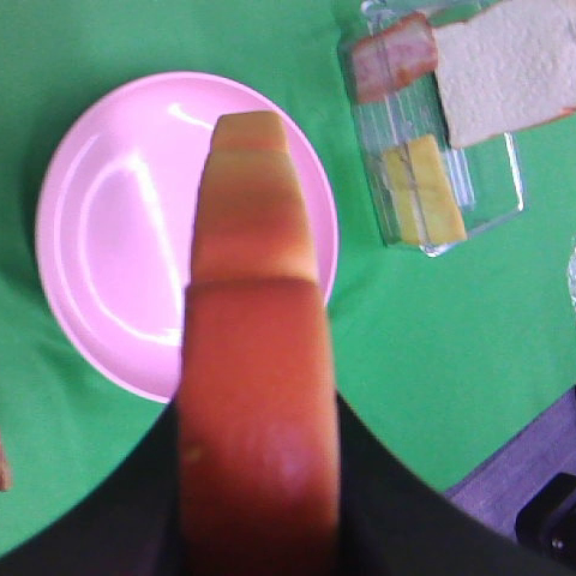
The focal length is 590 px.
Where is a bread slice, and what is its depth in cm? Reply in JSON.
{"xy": [529, 63], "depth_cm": 45.4}
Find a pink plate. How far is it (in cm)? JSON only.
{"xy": [115, 210], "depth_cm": 36.2}
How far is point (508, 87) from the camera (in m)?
0.471
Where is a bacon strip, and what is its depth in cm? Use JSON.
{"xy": [406, 45], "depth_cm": 42.0}
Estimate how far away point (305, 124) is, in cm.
44.9
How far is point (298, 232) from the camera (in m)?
0.085
